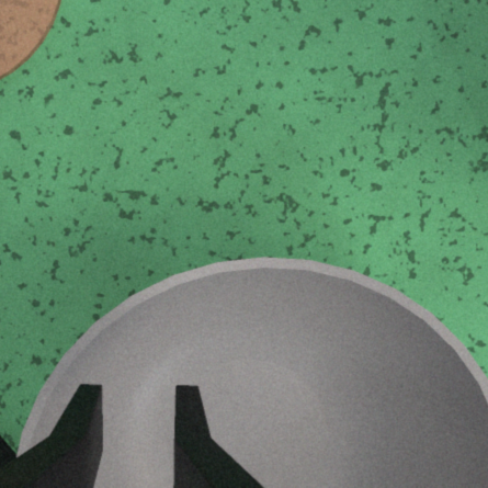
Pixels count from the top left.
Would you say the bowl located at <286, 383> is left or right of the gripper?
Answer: Right
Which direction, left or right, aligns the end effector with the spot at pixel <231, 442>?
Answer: Right
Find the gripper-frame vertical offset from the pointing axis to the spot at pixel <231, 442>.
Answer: 4.3 centimeters down
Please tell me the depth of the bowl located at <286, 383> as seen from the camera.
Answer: 20.6 centimeters
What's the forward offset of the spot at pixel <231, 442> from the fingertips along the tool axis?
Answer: 6.2 centimeters
